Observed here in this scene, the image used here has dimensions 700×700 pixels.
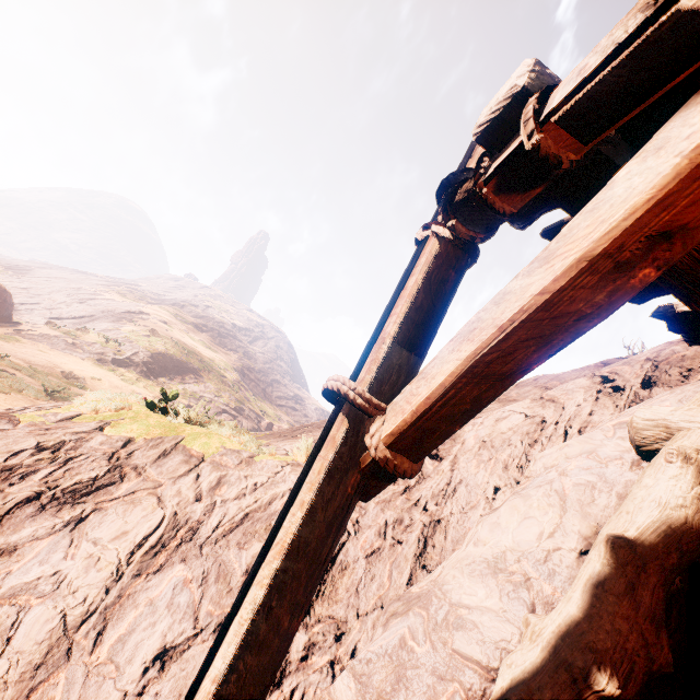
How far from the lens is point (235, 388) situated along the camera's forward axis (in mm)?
42438

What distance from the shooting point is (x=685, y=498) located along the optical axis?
78.2 inches

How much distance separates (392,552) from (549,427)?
2.52 metres

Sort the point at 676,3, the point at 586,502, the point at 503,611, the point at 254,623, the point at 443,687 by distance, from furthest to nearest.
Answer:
the point at 586,502 > the point at 503,611 > the point at 443,687 > the point at 254,623 > the point at 676,3

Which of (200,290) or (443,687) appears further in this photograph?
(200,290)

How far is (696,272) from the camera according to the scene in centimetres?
154

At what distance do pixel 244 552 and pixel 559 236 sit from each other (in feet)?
12.4

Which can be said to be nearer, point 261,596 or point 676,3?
point 676,3

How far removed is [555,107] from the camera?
108 centimetres

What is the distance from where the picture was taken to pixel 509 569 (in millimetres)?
2324

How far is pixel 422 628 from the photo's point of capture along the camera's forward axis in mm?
2215

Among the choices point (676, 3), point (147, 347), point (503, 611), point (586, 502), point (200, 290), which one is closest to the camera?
point (676, 3)

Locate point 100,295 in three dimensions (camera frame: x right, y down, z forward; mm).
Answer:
(-37176, -8053, 52062)

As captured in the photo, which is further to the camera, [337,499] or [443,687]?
[443,687]

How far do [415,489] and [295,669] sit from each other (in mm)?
2246

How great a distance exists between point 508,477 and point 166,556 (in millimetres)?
3709

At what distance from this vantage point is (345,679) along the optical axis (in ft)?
7.04

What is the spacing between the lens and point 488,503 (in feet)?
13.2

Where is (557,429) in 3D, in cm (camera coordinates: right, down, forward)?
(258, 99, 435)

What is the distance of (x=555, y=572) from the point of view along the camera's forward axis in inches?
86.8

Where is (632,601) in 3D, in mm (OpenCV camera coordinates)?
(1399, 1242, 1732)

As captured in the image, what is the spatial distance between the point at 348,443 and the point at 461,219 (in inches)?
44.2

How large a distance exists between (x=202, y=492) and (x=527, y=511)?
318cm
